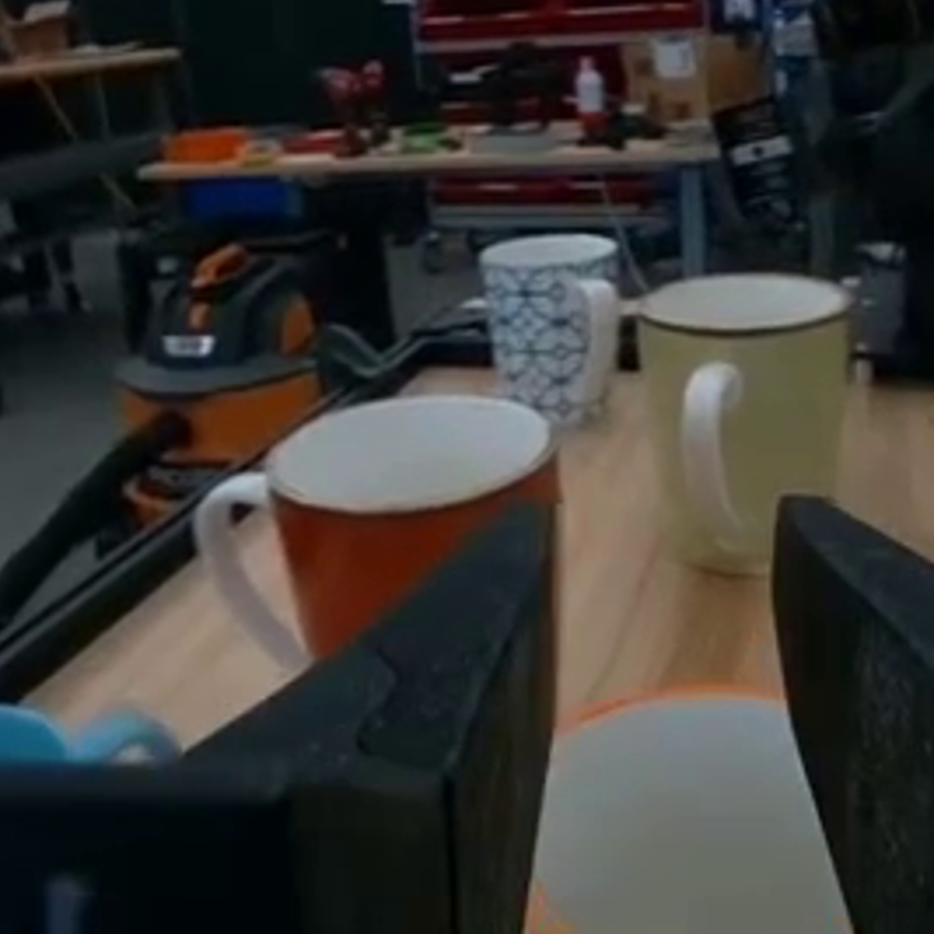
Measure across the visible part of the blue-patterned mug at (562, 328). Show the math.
Physical span ≈ 7.9 cm
Opposite edges: (491, 328), (617, 328)
Apparent span = 617 - 491 = 126 px
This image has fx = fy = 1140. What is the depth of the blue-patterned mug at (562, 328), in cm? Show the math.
Depth = focal length × physical span / apparent span = 1140 × 7.9 / 126 = 71.5 cm
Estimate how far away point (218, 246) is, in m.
2.92
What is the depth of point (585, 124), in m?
3.24
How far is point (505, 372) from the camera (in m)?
0.72
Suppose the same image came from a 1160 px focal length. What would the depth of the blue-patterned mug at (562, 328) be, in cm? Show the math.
Depth = focal length × physical span / apparent span = 1160 × 7.9 / 126 = 72.7 cm
